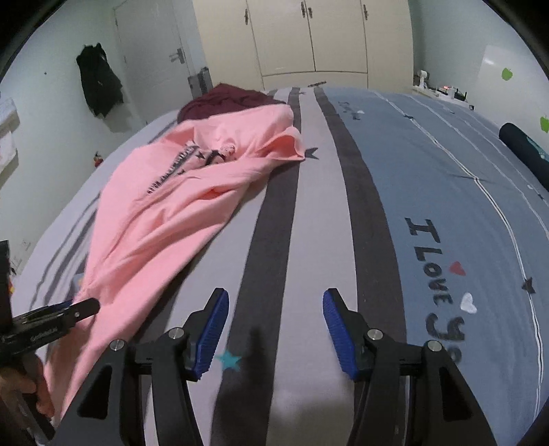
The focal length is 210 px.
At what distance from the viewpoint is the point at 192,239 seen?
21.8cm

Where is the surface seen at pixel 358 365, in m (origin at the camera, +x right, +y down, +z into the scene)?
(0.029, 0.045, 0.061)

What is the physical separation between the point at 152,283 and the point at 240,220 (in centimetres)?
11.8

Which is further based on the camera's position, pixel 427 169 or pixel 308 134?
pixel 308 134

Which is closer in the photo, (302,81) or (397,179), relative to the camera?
(397,179)

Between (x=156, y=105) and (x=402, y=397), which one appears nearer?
(x=402, y=397)

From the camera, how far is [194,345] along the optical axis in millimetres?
70

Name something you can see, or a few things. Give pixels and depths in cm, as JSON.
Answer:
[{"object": "striped bed", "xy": [429, 192], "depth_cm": 23.3}, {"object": "maroon garment", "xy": [230, 97], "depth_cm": 54.4}]

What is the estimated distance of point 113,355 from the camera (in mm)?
54

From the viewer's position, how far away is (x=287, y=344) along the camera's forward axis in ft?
0.464

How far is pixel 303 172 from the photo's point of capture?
282mm

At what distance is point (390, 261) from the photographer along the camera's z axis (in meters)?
0.173

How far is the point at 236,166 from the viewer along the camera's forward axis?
27.1 cm

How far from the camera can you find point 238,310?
0.165 meters

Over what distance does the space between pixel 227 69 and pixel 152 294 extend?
164.8cm

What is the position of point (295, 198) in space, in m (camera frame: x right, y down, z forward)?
(0.025, -0.047, 0.247)

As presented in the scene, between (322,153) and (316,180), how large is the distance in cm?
8.1

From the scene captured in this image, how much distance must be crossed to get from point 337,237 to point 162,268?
18.0cm
